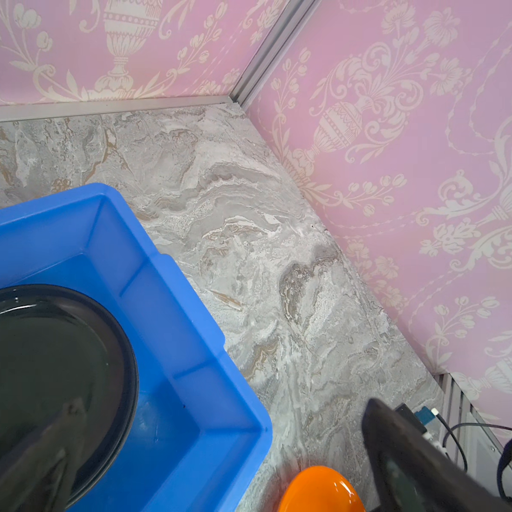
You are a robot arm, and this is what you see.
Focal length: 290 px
Question: If an object at the centre and the blue plastic bin near x=71, y=239 were listed from left to right, would the blue plastic bin near x=71, y=239 be listed after or before the centre object?
Answer: before

Question: If one sentence says the blue plastic bin near x=71, y=239 is not left of centre and another says the blue plastic bin near x=71, y=239 is not right of centre, which sentence is wrong, the second or the first?
Answer: the first

